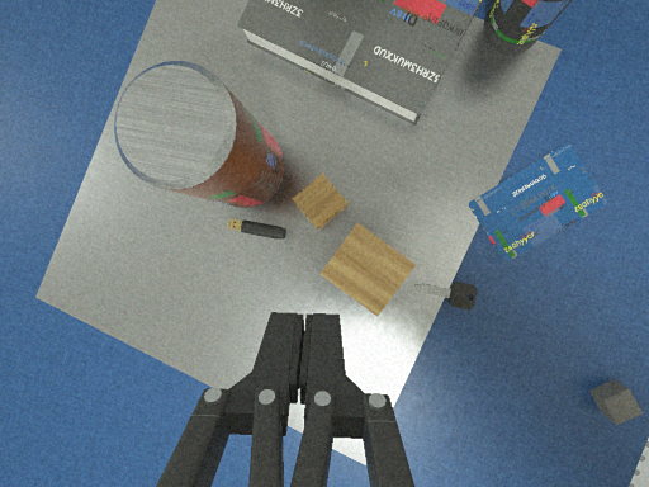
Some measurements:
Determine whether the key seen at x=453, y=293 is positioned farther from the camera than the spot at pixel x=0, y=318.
No.
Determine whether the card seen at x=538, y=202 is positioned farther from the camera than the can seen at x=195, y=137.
Yes.
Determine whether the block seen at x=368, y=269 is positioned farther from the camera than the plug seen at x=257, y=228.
No.
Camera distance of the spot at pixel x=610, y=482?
28.5 cm.
